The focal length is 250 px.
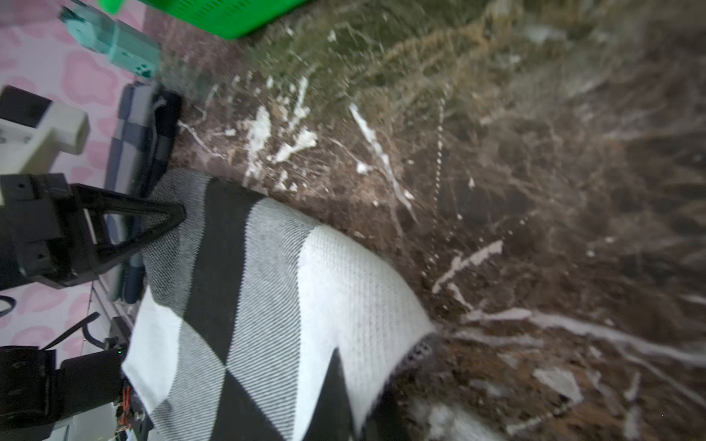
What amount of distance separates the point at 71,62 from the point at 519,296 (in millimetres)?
762

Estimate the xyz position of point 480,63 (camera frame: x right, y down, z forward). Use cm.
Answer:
(6.3, -7.2, 12.0)

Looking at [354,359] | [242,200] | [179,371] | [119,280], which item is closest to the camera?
[354,359]

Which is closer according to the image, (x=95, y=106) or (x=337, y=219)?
(x=337, y=219)

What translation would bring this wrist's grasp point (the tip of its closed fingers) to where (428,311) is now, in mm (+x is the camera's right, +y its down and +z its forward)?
(39, -8, 29)

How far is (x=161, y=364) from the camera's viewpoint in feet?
0.776

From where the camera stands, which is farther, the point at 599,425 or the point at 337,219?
the point at 337,219

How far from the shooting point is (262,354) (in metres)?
0.162

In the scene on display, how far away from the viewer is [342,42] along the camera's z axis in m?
0.174

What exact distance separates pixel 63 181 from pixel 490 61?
0.276 meters

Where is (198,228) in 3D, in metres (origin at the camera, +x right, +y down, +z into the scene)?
(-0.137, 0.006, 0.224)

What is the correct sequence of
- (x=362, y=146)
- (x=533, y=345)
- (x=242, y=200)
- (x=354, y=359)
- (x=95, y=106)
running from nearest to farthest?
1. (x=354, y=359)
2. (x=533, y=345)
3. (x=362, y=146)
4. (x=242, y=200)
5. (x=95, y=106)

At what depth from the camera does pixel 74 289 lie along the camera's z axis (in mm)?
525

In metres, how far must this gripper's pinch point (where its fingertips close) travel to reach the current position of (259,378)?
0.100

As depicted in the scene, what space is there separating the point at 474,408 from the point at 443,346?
2.6cm

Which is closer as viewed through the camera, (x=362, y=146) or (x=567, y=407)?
(x=567, y=407)

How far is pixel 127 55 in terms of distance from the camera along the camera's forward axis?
38.9 cm

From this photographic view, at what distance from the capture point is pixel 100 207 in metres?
0.194

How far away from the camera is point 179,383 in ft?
0.709

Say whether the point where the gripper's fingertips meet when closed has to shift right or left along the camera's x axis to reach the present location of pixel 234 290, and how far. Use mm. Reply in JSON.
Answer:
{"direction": "left", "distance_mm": 88}

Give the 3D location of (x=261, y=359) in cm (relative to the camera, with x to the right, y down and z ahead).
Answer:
(-5.8, 8.5, 16.2)

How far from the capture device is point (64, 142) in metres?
0.206

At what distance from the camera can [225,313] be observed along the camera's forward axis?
191mm

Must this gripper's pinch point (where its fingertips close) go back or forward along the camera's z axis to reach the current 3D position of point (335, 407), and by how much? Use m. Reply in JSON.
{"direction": "back", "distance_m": 0.031}

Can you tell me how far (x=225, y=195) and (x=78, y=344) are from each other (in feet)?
2.188

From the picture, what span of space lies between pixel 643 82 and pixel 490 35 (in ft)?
0.199
